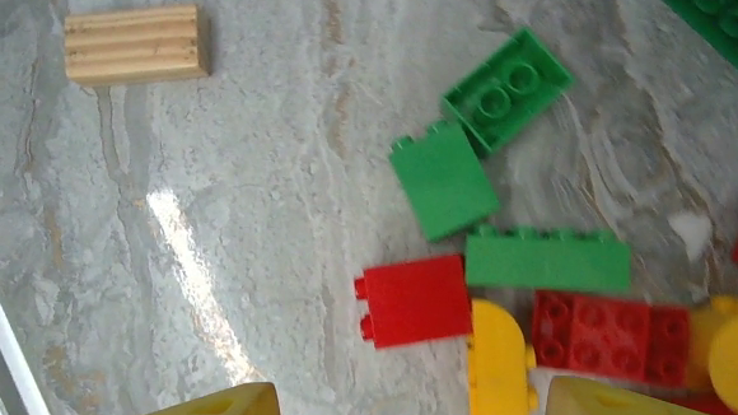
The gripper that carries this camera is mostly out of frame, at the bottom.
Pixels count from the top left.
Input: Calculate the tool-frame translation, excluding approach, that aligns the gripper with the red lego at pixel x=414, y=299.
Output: Shift 0.1 cm right and 3.9 cm down.
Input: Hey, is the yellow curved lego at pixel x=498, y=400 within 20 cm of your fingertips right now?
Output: Yes
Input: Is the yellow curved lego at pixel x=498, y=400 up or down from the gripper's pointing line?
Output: The gripper should go down.
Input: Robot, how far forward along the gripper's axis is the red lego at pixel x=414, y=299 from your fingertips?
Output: Close to 9.1 cm.
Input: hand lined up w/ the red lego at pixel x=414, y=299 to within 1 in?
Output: No
